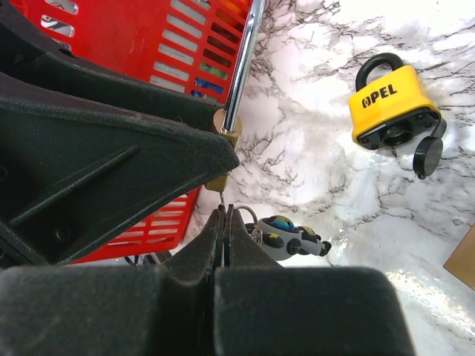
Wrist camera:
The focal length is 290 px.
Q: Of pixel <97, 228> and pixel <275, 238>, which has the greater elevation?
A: pixel <97, 228>
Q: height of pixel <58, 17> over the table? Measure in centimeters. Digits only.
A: 19.9
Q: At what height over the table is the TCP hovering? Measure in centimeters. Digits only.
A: 11.4
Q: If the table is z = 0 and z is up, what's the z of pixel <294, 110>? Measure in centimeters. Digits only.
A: 0.0
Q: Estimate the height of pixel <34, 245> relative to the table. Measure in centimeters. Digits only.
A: 19.4
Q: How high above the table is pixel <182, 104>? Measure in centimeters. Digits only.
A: 14.8
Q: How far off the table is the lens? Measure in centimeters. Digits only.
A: 19.8
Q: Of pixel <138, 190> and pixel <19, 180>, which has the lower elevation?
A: pixel <138, 190>
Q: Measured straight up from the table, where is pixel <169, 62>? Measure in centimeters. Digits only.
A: 9.6
